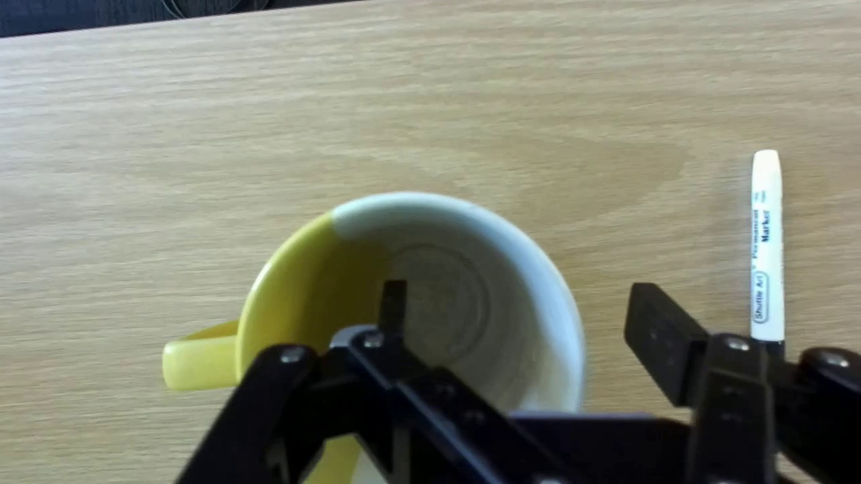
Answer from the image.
The marker at pixel column 767, row 249 — real length?

around 3.4 inches

